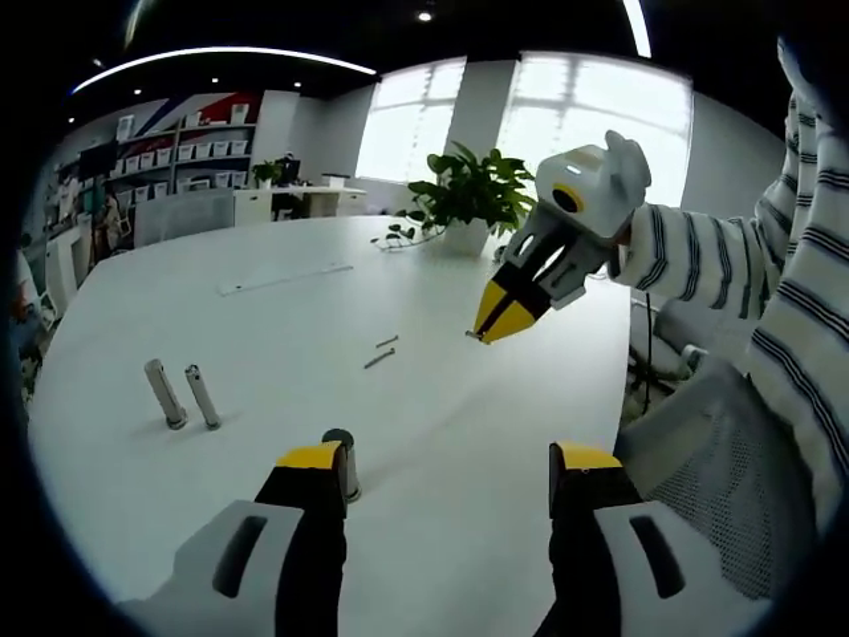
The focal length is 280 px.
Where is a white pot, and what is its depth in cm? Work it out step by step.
Pixel: (464, 238)
Edge pixels: (444, 233), (486, 239)
Size in the image = sqrt((486 - 444)^2 + (239 - 233)^2) = 42 px
Physical size: about 13.3 cm
Depth = focal length * physical size / size in the image = 280 * 13.3 / 42 = 88.7 cm
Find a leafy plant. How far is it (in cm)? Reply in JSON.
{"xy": [472, 189], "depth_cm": 76.1}
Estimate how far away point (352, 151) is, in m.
3.67
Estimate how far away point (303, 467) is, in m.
0.08
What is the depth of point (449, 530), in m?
0.16
